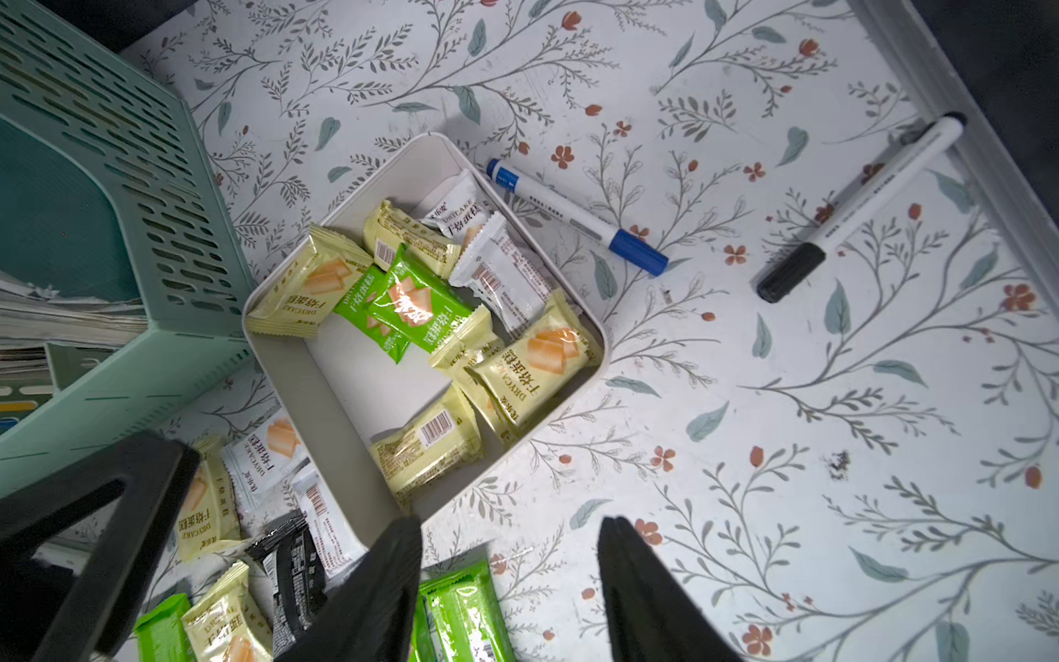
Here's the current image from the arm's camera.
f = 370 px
In a vertically flipped version of this photo, is the mint green file organiser at (116, 222) on the right or left? Answer: left
To move the storage box at (351, 396) closer to the middle of the picture, which way would it have to go, left or right? Answer: right
